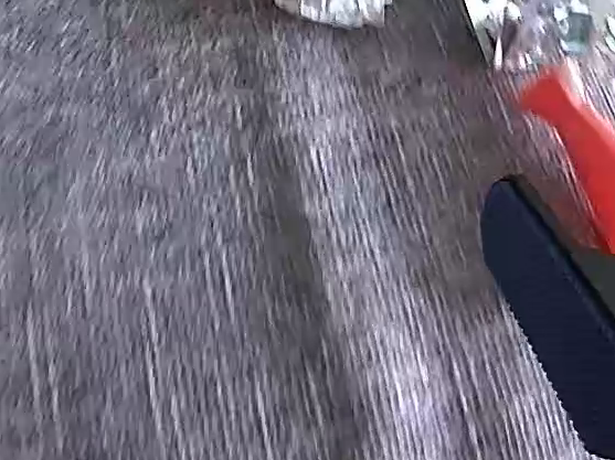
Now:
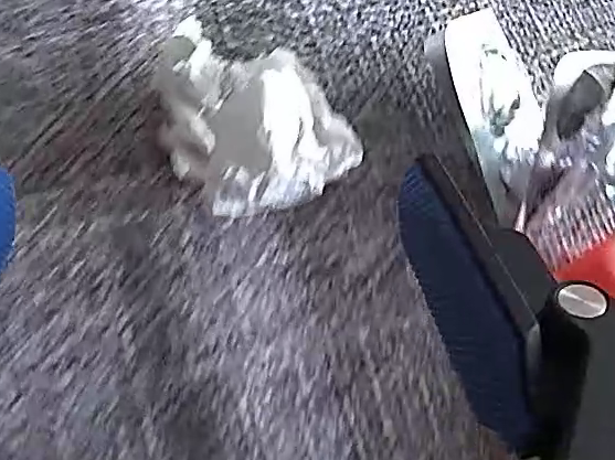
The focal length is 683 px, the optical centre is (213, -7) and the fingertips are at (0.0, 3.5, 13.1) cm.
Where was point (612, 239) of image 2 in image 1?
[560, 66]
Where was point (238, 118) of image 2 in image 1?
out of view
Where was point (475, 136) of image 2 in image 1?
[469, 5]
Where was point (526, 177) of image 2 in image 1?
[500, 25]
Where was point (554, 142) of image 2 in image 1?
[517, 1]
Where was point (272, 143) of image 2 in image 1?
out of view
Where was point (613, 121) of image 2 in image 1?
out of view
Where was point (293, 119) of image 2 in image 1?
out of view
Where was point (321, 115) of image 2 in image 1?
out of view
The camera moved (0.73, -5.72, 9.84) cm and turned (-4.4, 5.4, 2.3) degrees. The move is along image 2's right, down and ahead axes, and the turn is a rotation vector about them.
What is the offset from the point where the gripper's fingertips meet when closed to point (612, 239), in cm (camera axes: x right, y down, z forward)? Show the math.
In image 1: (560, 66)
Lens distortion: too large to triangulate
Depth by eye ≈ 14.0 cm
Right of the camera ≈ 9.9 cm
Down from the camera ≈ 6.1 cm
From the fingertips = (right, down, depth) − fingertips = (9.9, 6.1, 14.0) − (0.0, 3.5, 13.1) = (9.9, 2.6, 0.9) cm
Would the fingertips close on that exact spot? no
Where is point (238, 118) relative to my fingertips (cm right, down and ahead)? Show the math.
In image 1: out of view, so can't triangulate
Depth by eye ≈ 13.8 cm
Right of the camera = (x − centre x) × depth / focal length = (238 − 213) × 13.8 / 683 = 0.5 cm
Down from the camera = (y − centre y) × depth / focal length = (118 − (-7)) × 13.8 / 683 = 2.5 cm
From the fingertips = (right, down, depth) − fingertips = (0.5, 2.5, 13.8) − (0.0, 3.5, 13.1) = (0.5, -1.0, 0.7) cm
Would the fingertips close on that exact spot? maybe
